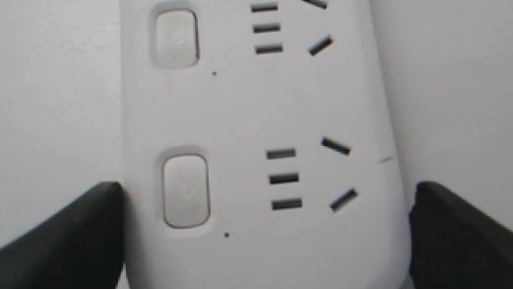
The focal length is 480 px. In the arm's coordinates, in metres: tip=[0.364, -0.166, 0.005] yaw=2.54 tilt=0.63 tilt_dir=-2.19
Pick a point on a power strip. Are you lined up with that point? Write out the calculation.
Power strip: pixel (268, 267)
Going straight down, the gripper lands at: (272, 236)
Gap right in the picture: about 0.000 m
Gap up in the picture: about -0.006 m
Picture right, in the arm's axes = (cos(yaw), sin(yaw)) = (cos(2.54), sin(2.54)) = (-0.824, 0.566)
Picture up, in the arm's axes = (-sin(yaw), cos(yaw)) = (-0.566, -0.824)
Move = gap right * picture right + gap up * picture up = 0.000 * (-0.824, 0.566) + (-0.006) * (-0.566, -0.824) = (0.003, 0.005) m
Target = tip + move = (0.364, -0.166) + (0.003, 0.005) = (0.367, -0.161) m
Distance to move = sqrt(0.003^2 + 0.005^2) = 0.006 m
Lined up (within 0.02 m)? 0.006 < 0.02, so yes
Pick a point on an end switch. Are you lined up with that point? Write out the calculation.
End switch: pixel (186, 187)
Going straight down, the gripper lands at: (272, 236)
Gap right in the picture: about -0.020 m
Gap up in the picture: about 0.011 m
Picture right, in the arm's axes = (cos(yaw), sin(yaw)) = (cos(2.54), sin(2.54)) = (-0.824, 0.566)
Picture up, in the arm's axes = (-sin(yaw), cos(yaw)) = (-0.566, -0.824)
Move = gap right * picture right + gap up * picture up = -0.020 * (-0.824, 0.566) + 0.011 * (-0.566, -0.824) = (0.010, -0.020) m
Target = tip + move = (0.364, -0.166) + (0.010, -0.020) = (0.374, -0.186) m
Distance to move = sqrt(0.010^2 + (-0.020)^2) = 0.022 m
Lined up (within 0.02 m)? 0.022 >= 0.02, so no
